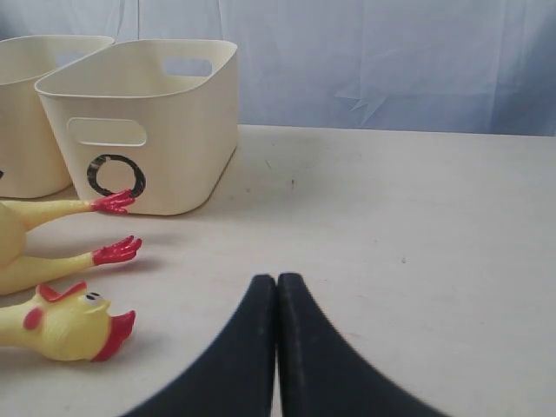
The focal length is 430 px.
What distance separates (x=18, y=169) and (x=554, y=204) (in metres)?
0.600

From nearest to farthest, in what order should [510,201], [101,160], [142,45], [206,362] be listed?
[206,362]
[101,160]
[510,201]
[142,45]

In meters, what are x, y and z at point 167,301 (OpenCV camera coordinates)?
(-0.094, 0.095, 0.370)

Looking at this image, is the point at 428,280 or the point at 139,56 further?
the point at 139,56

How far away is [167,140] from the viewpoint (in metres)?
0.421

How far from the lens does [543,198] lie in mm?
486

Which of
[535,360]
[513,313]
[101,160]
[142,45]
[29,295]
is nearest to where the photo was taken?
[535,360]

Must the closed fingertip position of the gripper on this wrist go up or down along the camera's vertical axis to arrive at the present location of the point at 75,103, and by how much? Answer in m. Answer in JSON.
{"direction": "up", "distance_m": 0.112}

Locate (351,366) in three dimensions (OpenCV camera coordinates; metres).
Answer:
(0.013, 0.030, 0.073)

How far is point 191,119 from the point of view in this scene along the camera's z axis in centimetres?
42.5

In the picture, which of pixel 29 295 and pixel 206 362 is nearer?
pixel 206 362

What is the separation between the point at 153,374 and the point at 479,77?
65.7 centimetres

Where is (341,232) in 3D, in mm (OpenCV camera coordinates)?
(68, 44, 445)

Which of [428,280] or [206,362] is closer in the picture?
[206,362]

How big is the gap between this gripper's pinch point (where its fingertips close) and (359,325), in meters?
0.242

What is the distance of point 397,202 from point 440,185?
0.231ft

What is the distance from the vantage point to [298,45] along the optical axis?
29.25 inches

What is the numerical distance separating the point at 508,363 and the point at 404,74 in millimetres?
530

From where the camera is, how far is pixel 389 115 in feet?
2.527

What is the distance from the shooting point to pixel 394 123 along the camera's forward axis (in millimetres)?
775

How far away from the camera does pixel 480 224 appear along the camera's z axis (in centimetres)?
44.9

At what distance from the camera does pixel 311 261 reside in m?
0.407

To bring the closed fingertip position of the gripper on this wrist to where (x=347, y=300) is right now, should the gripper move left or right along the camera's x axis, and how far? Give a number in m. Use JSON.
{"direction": "right", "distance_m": 0.060}

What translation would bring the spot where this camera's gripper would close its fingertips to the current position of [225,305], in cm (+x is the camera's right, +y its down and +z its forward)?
(-4.3, 6.5, 24.3)

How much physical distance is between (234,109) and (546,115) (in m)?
0.520

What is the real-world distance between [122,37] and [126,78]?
26.4 cm

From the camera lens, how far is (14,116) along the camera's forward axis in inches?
17.92
